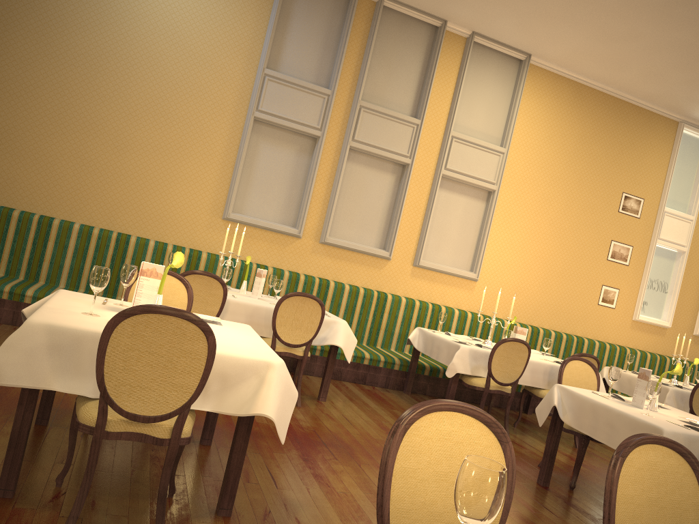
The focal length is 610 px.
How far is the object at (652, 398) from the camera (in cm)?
396.2
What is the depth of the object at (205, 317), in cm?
350.7
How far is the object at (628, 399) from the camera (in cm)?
450.7
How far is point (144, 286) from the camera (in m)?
3.14
